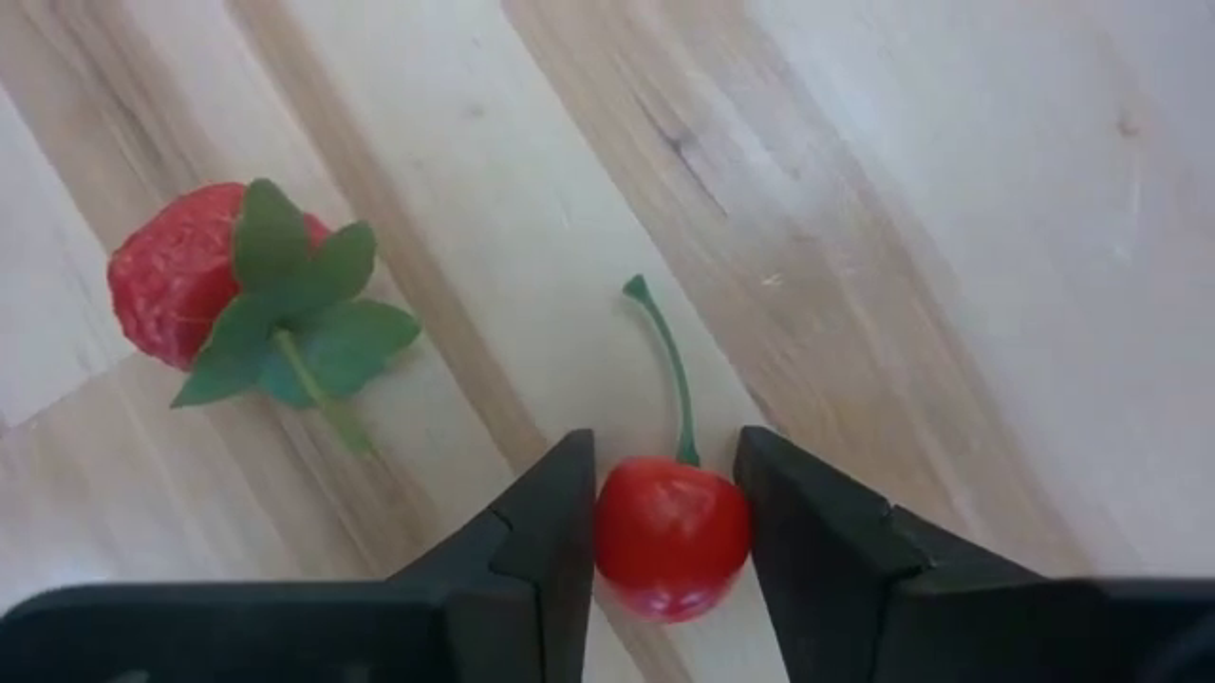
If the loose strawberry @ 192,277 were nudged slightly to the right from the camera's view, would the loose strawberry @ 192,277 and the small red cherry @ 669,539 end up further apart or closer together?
closer together
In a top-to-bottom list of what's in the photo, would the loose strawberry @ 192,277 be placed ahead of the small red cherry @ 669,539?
yes
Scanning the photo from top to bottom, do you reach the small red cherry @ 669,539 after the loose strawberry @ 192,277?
yes
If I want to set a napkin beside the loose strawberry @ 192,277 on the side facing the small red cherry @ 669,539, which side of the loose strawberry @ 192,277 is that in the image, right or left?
right
